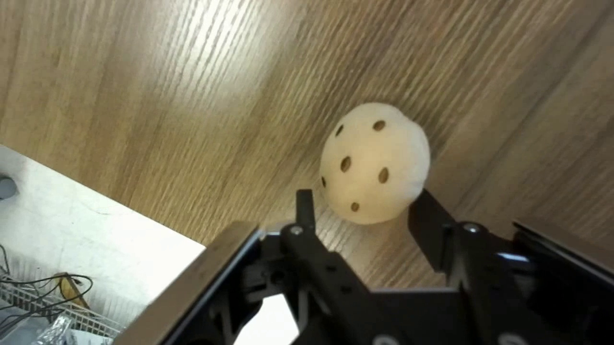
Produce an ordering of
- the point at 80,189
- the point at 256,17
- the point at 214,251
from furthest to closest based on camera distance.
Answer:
the point at 80,189
the point at 256,17
the point at 214,251

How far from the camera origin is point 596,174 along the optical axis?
16.6 cm

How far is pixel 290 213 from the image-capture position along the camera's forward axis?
19.9 centimetres

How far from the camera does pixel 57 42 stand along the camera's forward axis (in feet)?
0.58

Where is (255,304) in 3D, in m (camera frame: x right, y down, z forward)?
(-0.017, 0.044, 0.117)

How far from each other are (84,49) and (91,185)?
0.08 meters

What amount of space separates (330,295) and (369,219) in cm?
6.7

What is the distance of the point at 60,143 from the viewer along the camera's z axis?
0.20m

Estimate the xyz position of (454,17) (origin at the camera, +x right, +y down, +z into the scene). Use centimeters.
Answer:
(6.2, -6.6, 14.9)

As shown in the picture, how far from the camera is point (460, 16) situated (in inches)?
5.84

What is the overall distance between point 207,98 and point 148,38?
1.53 inches

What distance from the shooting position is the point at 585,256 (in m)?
0.11

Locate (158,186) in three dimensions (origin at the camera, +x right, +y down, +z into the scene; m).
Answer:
(-0.087, 0.007, 0.205)

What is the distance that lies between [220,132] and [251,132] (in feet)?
0.06

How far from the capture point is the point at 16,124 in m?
0.20

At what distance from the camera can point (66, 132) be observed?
19.9 centimetres

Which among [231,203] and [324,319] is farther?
[231,203]

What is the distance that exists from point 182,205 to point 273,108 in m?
0.08

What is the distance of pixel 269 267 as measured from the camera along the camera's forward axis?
0.12m

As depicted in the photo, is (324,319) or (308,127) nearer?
(324,319)

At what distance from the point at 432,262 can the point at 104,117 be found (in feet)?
0.59

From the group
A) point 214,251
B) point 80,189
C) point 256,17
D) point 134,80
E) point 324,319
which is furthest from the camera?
point 80,189

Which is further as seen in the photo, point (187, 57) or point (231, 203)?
point (231, 203)
